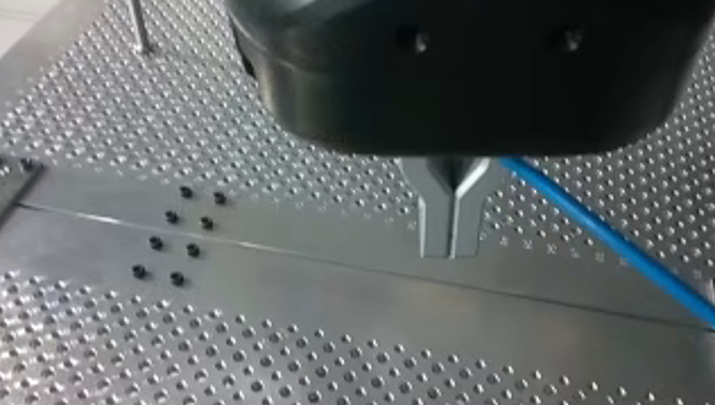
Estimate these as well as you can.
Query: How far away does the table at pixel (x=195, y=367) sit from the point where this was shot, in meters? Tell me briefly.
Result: The camera is separated from the table at pixel (x=195, y=367) by 0.486 meters.
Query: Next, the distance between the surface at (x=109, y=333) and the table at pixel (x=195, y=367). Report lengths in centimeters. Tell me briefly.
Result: The Euclidean distance from the surface at (x=109, y=333) to the table at pixel (x=195, y=367) measures 7.0 centimeters.
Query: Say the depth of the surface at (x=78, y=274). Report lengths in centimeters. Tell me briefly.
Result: The surface at (x=78, y=274) is at a depth of 54.1 centimeters.
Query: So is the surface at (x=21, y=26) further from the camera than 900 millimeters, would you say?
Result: Yes
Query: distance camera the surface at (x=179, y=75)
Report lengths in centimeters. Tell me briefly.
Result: The surface at (x=179, y=75) appears at a camera distance of 72.2 centimeters.
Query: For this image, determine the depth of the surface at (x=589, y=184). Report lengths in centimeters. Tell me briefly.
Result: Measured from the camera, the surface at (x=589, y=184) is 62.6 centimeters away.
